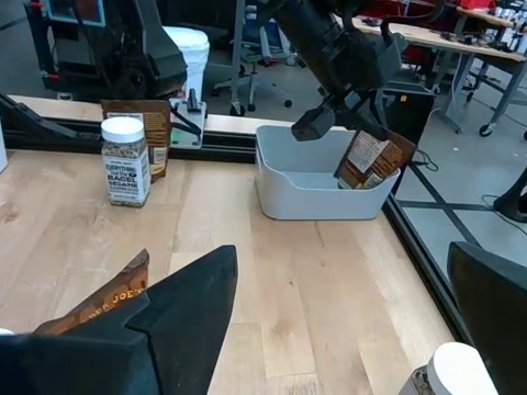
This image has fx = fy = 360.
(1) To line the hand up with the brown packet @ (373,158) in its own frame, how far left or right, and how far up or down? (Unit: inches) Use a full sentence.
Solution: To center the brown packet @ (373,158) on the tool axis, the gripper moves 3.3 in right and 2.8 in down.
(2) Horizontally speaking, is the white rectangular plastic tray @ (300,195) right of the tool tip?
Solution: no
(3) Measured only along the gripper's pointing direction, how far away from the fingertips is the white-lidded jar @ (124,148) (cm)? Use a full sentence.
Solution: Along the gripper's pointing direction, the white-lidded jar @ (124,148) lies ahead of the fingertips by 30.7 cm.
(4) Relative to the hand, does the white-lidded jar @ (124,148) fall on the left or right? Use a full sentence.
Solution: In the photo, the white-lidded jar @ (124,148) is found to the left of the gripper.
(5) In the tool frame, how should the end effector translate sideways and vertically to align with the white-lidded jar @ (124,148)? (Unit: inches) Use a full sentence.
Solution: To center the white-lidded jar @ (124,148) on the tool axis, the gripper moves 8.7 in left and 1.3 in down.
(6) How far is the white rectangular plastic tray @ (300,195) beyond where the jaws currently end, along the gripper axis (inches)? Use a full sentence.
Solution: The along-axis distance from the fingertips to the white rectangular plastic tray @ (300,195) works out to 13.5 in.
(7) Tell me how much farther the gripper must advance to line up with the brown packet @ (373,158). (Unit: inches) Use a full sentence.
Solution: Projected onto the approach axis, the distance from the fingertips to the brown packet @ (373,158) comes to 15.9 in.
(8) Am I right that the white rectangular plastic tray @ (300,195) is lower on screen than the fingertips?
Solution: No.
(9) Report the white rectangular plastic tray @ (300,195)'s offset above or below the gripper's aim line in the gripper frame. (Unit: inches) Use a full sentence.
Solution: For the arm to point straight at the white rectangular plastic tray @ (300,195), its up/down shift in gripper coordinates is 4.1 in down.
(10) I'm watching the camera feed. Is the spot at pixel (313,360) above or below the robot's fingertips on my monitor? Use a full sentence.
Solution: In the photo, the spot at pixel (313,360) is below the robot's fingertips.
